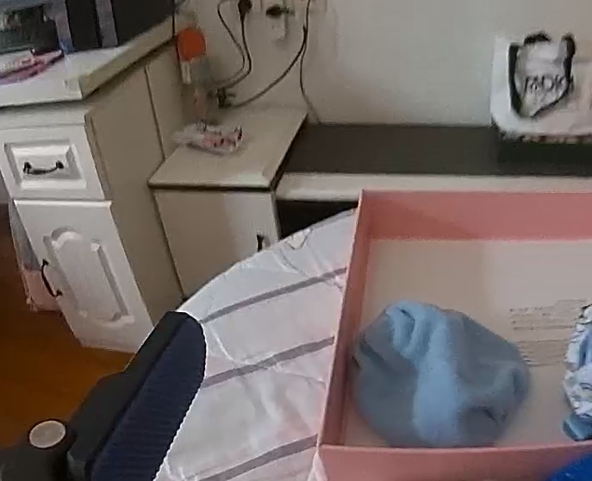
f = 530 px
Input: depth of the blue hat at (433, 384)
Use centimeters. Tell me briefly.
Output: Somewhere near 28.5 cm.
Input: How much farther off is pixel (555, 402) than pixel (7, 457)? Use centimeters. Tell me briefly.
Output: Close to 21.8 cm.
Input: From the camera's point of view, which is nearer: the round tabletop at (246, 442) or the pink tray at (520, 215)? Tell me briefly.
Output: The round tabletop, by the look of it.
